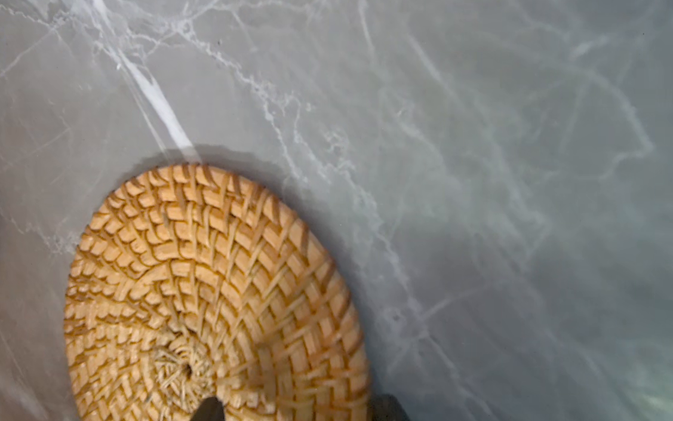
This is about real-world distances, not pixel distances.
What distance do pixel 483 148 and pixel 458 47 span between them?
0.02 metres

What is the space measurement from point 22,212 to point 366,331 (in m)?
0.14

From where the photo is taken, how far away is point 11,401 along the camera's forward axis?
0.15 m

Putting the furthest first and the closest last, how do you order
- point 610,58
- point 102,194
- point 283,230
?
1. point 102,194
2. point 283,230
3. point 610,58

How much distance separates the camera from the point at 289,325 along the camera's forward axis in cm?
10.2

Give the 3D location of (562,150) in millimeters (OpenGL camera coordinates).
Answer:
(45, 11, -85)

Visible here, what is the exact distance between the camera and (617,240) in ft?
0.27

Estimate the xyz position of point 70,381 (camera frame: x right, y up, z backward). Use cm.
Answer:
(-9.8, -5.9, -14.1)

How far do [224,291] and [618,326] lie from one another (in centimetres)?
8.8

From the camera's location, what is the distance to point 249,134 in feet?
0.35

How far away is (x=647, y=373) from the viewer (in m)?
0.08

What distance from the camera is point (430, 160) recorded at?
0.09 meters

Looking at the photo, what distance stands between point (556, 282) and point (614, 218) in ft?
0.05

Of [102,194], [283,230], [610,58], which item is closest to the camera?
[610,58]

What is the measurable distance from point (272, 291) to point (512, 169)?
6.2cm

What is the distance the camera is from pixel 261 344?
0.10m

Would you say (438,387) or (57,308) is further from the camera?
(57,308)

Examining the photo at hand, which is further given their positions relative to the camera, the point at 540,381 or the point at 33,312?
the point at 33,312

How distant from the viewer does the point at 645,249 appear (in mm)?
82

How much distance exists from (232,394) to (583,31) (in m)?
0.11

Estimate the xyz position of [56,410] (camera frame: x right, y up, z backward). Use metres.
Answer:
(-0.106, -0.070, -0.145)

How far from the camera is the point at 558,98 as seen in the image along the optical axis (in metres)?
0.08

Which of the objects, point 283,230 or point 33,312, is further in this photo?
point 33,312
